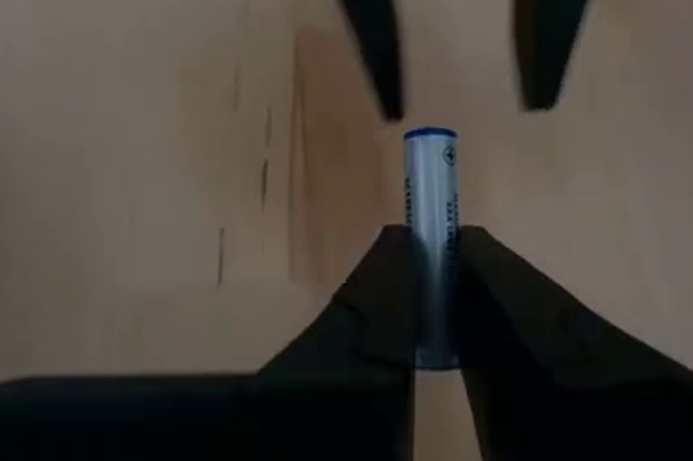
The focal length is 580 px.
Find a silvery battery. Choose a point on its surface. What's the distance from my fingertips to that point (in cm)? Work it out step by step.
Where the fingertips would meet: at (431, 254), depth ~ 11.0 cm
Silvery battery: at (432, 141), depth ~ 9.6 cm
Forward = object depth - fingertip depth = 9.6 - 11.0 = -1.4 cm
Right of the fingertips ~ -0.1 cm
Down from the fingertips ~ -2.1 cm
Distance = sqrt(forward**2 + right**2 + down**2) = sqrt((-1.4)**2 + (-0.1)**2 + (-2.1)**2) = 2.5 cm
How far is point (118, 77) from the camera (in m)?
0.158
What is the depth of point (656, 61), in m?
0.167
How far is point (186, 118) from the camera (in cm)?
15.3
